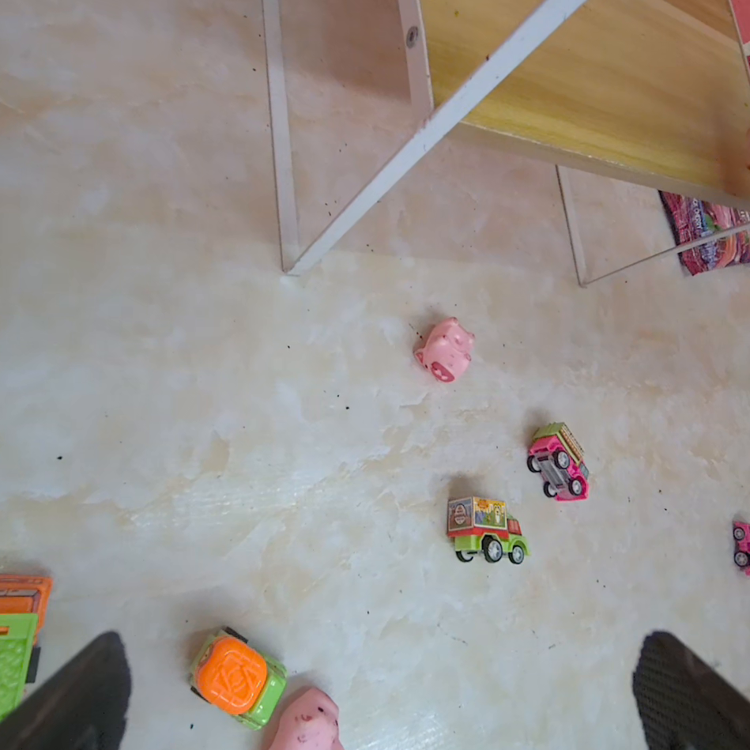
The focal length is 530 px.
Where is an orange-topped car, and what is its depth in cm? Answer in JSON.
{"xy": [236, 677], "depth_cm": 24.3}
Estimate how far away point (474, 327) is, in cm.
41.2
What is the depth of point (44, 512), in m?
0.250
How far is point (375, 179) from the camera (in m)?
0.246
